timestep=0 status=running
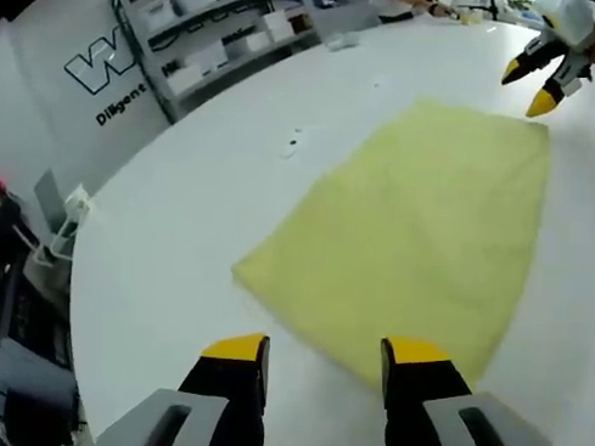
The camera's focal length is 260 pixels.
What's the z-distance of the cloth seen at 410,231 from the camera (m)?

roughly 0.201 m

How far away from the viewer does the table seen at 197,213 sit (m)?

roughly 0.334 m

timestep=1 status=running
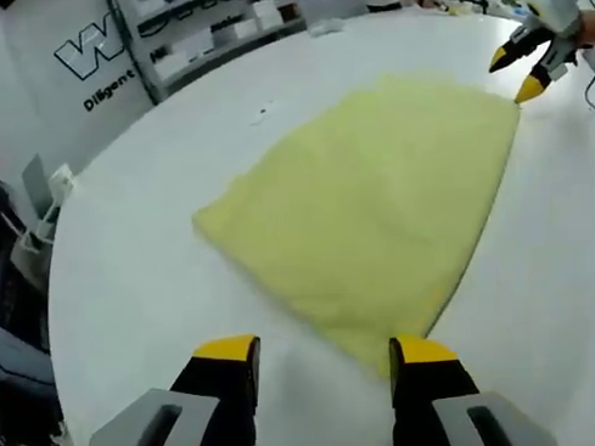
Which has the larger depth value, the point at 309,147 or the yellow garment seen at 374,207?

the point at 309,147

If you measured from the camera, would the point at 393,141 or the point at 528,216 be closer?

the point at 528,216

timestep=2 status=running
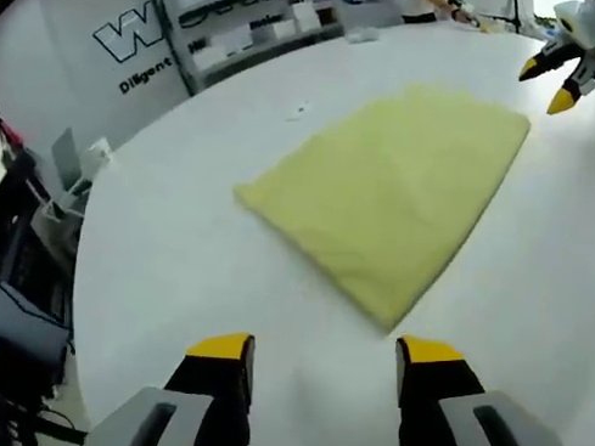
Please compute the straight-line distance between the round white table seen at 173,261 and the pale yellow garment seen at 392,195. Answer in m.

roughly 0.231 m

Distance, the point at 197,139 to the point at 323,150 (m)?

roughly 0.290 m

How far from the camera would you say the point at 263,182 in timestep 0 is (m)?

roughly 0.327 m

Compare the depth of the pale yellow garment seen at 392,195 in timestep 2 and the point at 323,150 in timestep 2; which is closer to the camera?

the pale yellow garment seen at 392,195 in timestep 2

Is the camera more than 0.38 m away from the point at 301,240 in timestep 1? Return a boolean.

false

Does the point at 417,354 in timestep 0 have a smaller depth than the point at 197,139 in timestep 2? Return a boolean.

true

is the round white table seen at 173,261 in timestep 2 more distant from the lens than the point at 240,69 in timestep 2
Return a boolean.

false

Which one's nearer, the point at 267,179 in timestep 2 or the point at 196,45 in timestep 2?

the point at 267,179 in timestep 2

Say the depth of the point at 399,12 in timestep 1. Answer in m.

roughly 0.979 m

